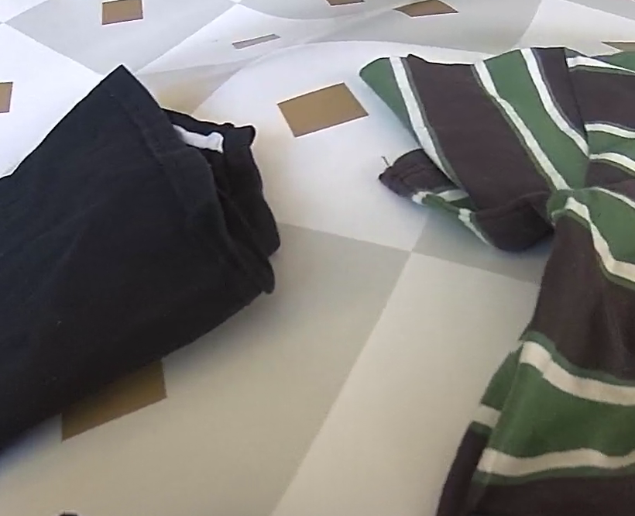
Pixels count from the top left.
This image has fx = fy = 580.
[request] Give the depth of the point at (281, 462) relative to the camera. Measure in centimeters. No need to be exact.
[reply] ~17 cm
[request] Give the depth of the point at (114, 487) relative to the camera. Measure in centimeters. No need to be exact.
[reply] ~17 cm
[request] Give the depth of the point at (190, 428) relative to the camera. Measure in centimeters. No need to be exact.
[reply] ~18 cm
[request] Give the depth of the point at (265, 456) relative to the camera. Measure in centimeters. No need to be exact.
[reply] ~17 cm
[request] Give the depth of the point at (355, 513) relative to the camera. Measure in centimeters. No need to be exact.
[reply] ~15 cm
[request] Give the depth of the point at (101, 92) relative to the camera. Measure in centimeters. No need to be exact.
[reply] ~32 cm
